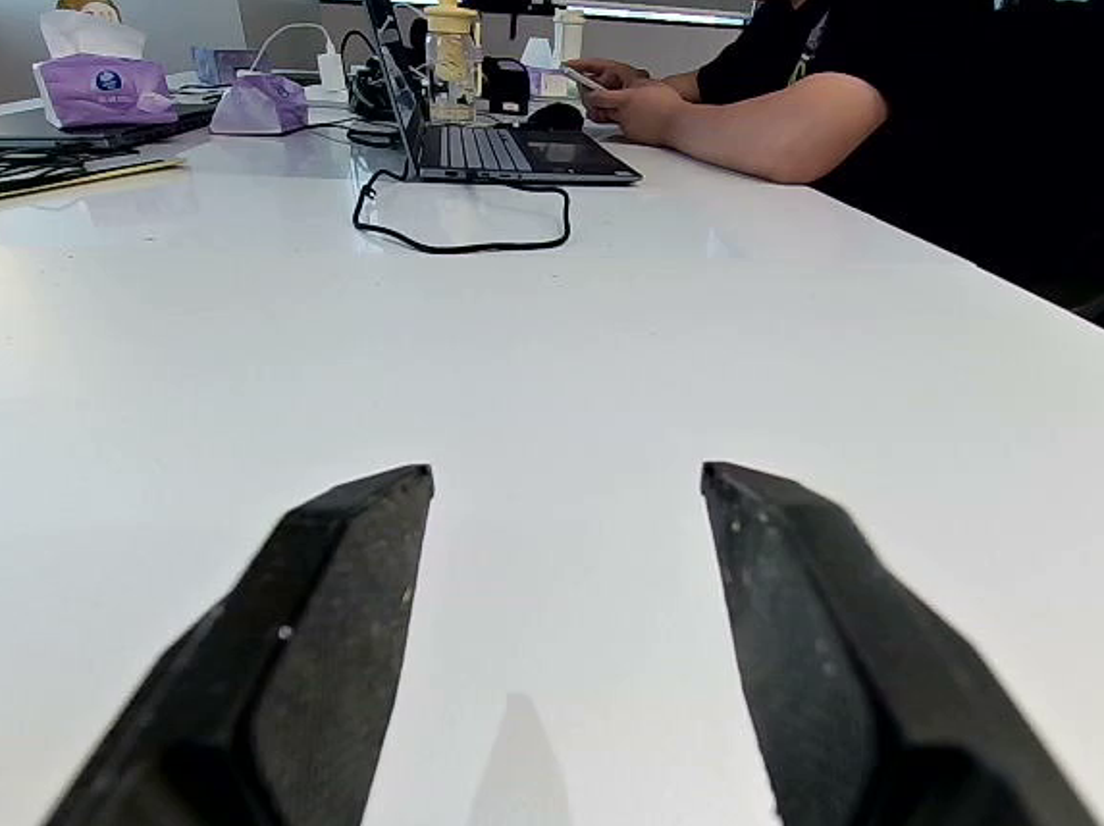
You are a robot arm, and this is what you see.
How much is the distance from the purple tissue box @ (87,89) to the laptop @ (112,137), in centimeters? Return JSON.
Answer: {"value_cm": 5.2}
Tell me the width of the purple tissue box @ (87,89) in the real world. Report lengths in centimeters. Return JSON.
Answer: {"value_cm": 6.9}
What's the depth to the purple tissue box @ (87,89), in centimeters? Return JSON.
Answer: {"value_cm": 61.7}
